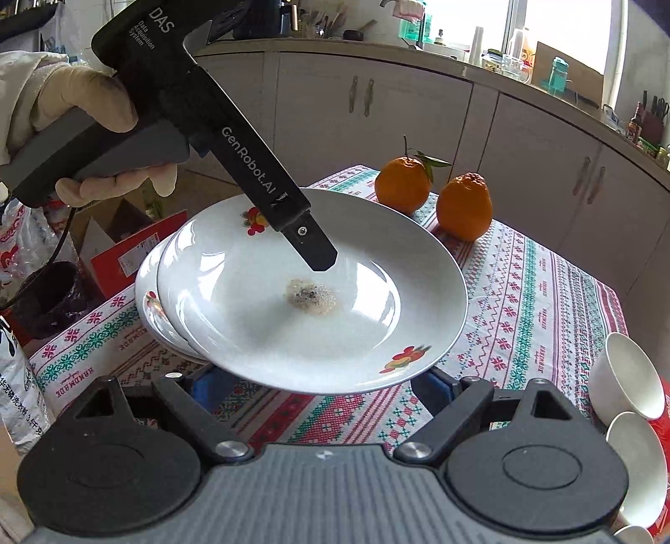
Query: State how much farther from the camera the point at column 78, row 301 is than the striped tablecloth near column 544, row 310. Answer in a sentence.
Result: It's 286 millimetres farther away.
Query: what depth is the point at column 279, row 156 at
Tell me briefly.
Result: Approximately 1287 millimetres.
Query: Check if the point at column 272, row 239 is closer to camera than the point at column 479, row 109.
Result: Yes
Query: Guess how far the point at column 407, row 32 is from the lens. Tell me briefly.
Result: Looks like 1127 millimetres.
